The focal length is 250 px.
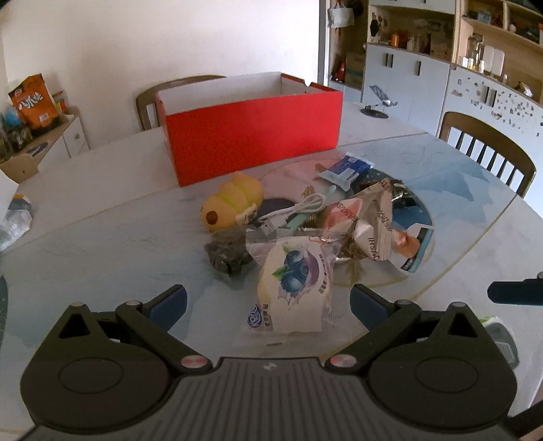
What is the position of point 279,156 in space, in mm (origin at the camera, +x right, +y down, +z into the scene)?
(23, -102, 387)

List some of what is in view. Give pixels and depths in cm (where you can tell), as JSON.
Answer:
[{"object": "silver wrapper", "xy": [370, 224], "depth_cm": 22.1}, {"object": "blue packet", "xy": [346, 168], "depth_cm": 35.4}, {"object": "yellow plush toy", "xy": [234, 202], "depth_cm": 26.5}, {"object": "white blueberry snack bag", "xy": [294, 288], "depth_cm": 17.3}, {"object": "white cable", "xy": [295, 210]}, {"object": "open red box", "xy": [251, 132], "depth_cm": 33.8}]

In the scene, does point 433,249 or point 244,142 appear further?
point 244,142

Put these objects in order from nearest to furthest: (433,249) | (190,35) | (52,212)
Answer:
(433,249) < (52,212) < (190,35)

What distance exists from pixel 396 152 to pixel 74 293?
1.880 ft

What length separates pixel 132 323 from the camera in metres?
0.071

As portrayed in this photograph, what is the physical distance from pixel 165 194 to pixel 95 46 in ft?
3.443

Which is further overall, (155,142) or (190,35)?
(190,35)

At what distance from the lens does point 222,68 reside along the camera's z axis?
3.359ft

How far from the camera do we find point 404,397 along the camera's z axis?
0.038m

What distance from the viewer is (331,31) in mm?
1851

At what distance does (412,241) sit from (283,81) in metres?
0.431

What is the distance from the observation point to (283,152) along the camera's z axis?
15.11 inches

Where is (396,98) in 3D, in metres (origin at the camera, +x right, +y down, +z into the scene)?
(1.176, -1.085, 1.785)

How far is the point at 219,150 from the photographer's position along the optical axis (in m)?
0.337

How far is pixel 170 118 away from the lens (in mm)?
279

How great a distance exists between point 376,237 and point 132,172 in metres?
0.408

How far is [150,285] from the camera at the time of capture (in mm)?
225
